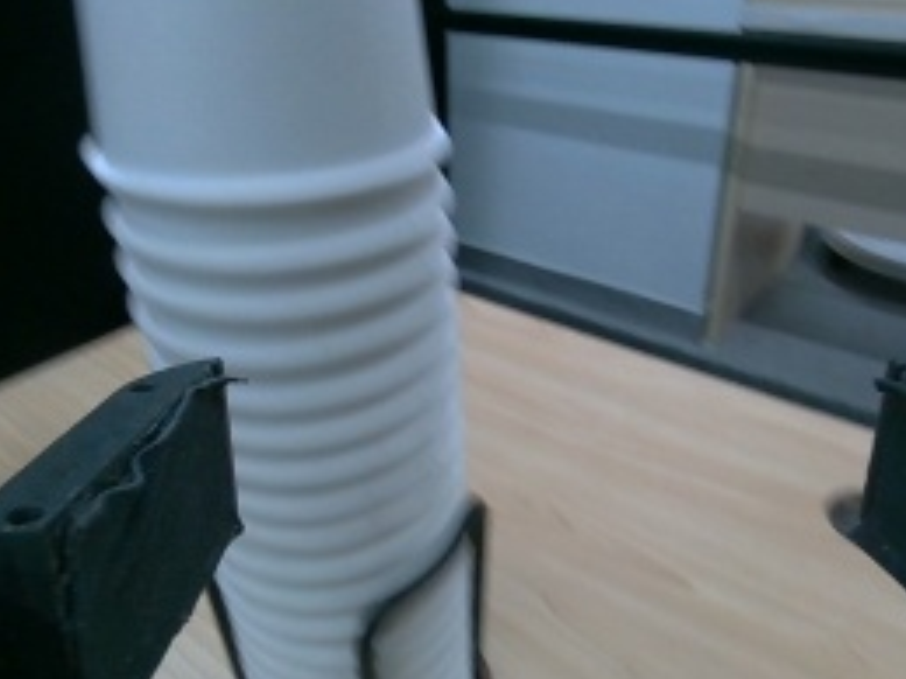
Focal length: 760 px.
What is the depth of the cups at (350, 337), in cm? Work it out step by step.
True size ≈ 7.7 cm
Edges: (154, 356), (457, 328)
Size in the image = √((457 − 154)² + (356 − 328)²) = 304 px
Distance from the camera = focal length × true size ÷ size in the image = 760 × 7.7 ÷ 304 = 19.2 cm
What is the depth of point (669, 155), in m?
1.46
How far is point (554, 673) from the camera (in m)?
0.35
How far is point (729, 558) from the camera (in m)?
0.41
